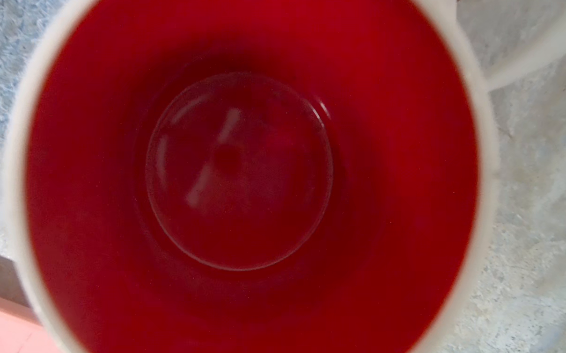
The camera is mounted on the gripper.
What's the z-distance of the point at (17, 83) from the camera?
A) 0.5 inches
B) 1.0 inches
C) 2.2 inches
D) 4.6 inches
D

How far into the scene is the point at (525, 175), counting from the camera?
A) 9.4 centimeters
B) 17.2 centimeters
B

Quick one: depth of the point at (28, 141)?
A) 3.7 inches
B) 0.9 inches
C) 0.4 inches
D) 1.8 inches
D

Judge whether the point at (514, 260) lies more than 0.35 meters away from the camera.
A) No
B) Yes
A

